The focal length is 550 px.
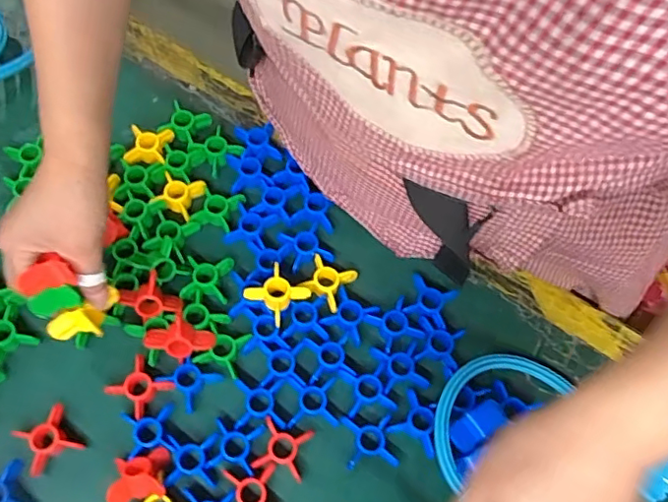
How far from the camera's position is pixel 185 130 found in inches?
21.40

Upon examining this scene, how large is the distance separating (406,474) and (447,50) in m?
0.352

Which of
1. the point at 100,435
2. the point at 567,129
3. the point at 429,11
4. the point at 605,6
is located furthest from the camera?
the point at 100,435

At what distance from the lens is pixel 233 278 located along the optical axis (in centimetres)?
49.5

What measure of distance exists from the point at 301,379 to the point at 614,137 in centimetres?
31.5

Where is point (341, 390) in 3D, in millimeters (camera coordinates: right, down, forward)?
(6, 118, 462)

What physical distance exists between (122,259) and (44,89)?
16.9 centimetres

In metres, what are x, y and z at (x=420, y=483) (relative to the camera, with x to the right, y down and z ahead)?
(0.070, 0.189, 0.444)

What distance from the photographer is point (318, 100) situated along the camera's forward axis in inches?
12.60

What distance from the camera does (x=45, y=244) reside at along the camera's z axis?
364 mm

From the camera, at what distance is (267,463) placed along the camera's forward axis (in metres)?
0.422

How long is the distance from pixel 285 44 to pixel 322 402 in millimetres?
280

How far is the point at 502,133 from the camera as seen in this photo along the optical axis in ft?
0.769

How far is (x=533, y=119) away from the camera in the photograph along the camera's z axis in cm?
21.4

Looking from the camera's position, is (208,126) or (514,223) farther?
(208,126)

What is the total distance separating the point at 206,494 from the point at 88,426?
0.113m

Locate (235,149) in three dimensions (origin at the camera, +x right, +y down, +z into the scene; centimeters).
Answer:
(-9.6, -9.8, 54.1)

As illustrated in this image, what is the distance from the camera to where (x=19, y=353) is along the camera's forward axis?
452mm

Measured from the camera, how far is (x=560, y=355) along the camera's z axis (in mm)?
499

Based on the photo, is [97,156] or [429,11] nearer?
[429,11]

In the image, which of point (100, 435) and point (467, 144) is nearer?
point (467, 144)

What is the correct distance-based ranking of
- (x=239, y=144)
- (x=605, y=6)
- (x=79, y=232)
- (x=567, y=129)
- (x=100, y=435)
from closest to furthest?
(x=605, y=6), (x=567, y=129), (x=79, y=232), (x=100, y=435), (x=239, y=144)

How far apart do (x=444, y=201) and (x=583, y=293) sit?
23.1 centimetres
